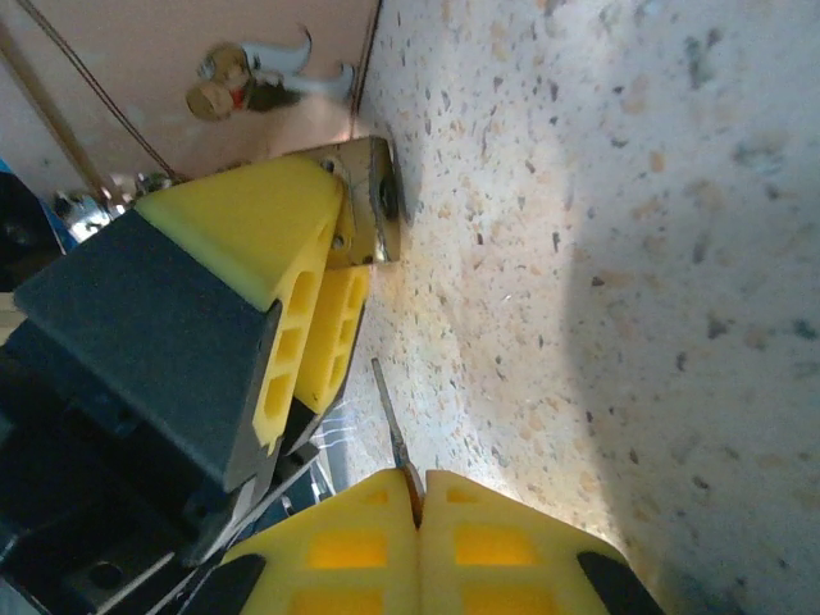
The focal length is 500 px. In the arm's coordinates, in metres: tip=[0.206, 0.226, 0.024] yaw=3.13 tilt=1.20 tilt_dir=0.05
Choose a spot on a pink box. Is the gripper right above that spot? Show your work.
Pink box: at (192, 51)
Going straight down, the gripper lands at: (506, 470)
Gap right in the image ≈ -0.072 m
Gap up in the image ≈ 0.073 m
Image right, in the arm's axes = (cos(yaw), sin(yaw)) = (cos(3.13), sin(3.13)) = (-1.000, 0.012)
Image up, in the arm's axes = (-sin(yaw), cos(yaw)) = (-0.012, -1.000)
Move = gap right * image right + gap up * image up = -0.072 * (-1.000, 0.012) + 0.073 * (-0.012, -1.000) = (0.071, -0.074) m
Target = tip + move = (0.206, 0.226) + (0.071, -0.074) = (0.277, 0.152) m
Length of the move = sqrt(0.071^2 + (-0.074)^2) = 0.103 m
Lined up (within 0.02 m)? 0.103 >= 0.02, so no
